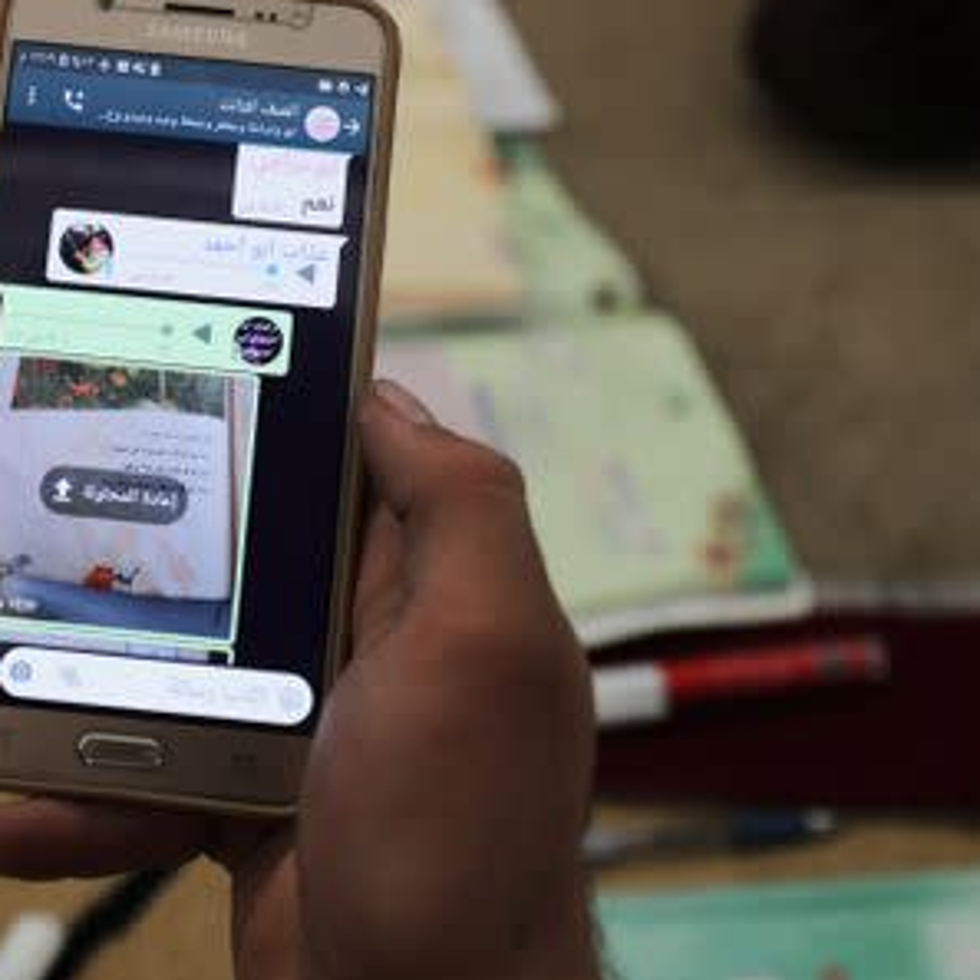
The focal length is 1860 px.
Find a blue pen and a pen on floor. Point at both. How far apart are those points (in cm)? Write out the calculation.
Blue pen: pixel (707, 836), depth ≈ 71.2 cm
Pen on floor: pixel (734, 678), depth ≈ 75.6 cm
Gap in the image plane ≈ 5.5 cm
Depth gap = 75.6 − 71.2 = 4.4 cm
Distance = √(gap in the image plane² + depth gap²) = √(5.5² + 4.4²) = 7.0 cm
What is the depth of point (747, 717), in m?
0.761
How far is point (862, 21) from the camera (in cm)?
107.1
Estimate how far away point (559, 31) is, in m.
1.250
